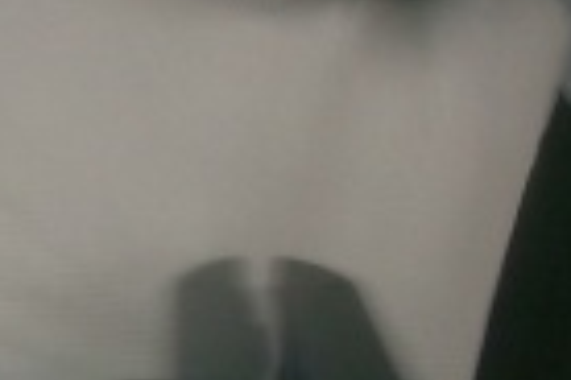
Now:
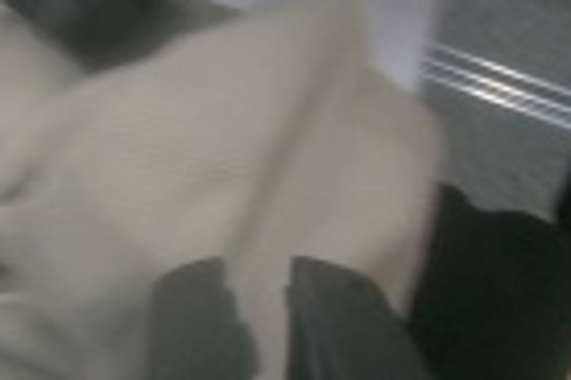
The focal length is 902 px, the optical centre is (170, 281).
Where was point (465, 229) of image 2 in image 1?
out of view
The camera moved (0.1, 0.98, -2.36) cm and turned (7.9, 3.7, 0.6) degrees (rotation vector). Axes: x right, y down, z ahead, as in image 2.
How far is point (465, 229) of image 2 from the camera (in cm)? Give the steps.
Match in image 1: out of view, so can't triangulate
Depth ≈ 31.9 cm
